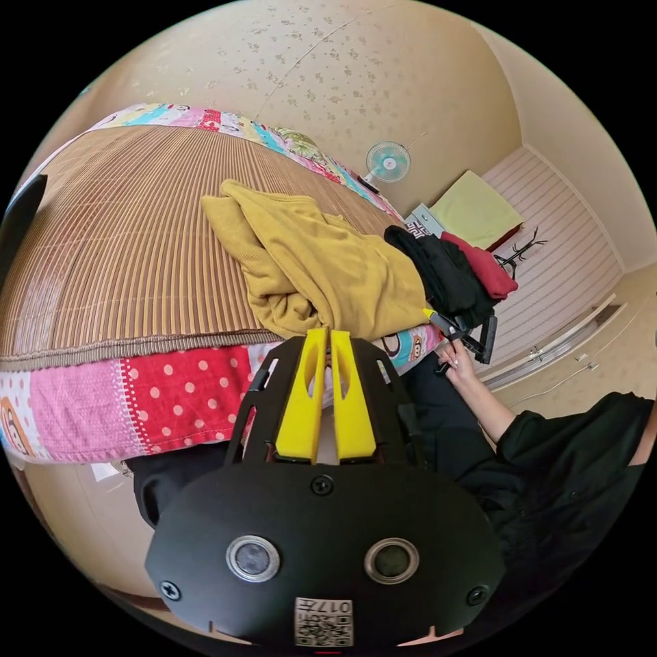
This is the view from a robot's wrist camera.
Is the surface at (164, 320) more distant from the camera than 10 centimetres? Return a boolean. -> True
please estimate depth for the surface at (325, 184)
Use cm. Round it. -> 81 centimetres.
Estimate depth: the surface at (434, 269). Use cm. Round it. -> 72 centimetres.
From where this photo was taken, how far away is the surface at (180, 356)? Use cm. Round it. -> 17 centimetres.
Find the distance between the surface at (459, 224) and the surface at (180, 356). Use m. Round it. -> 3.33 metres.
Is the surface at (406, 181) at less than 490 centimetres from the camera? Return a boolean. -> True
